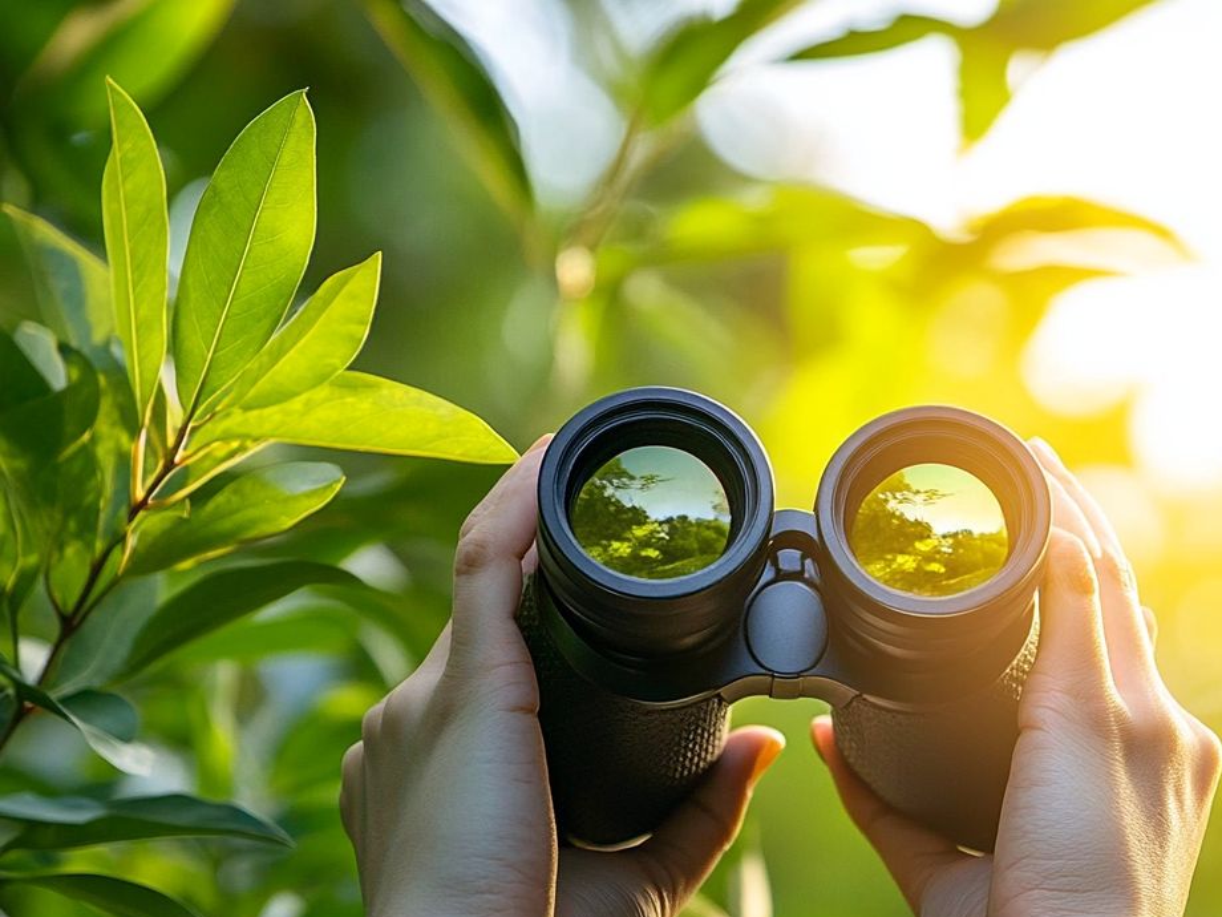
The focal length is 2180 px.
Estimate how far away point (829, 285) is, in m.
0.755
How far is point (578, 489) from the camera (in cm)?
56.3
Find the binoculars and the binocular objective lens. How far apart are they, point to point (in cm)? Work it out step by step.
Binoculars: pixel (783, 608), depth ≈ 60.8 cm
Binocular objective lens: pixel (651, 513), depth ≈ 56.6 cm
Gap in the image plane ≈ 4.1 cm
Depth gap = 60.8 − 56.6 = 4.2 cm
Straight-line distance = √(gap in the image plane² + depth gap²) = √(4.1² + 4.2²) = 5.9 cm
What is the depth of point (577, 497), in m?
0.565
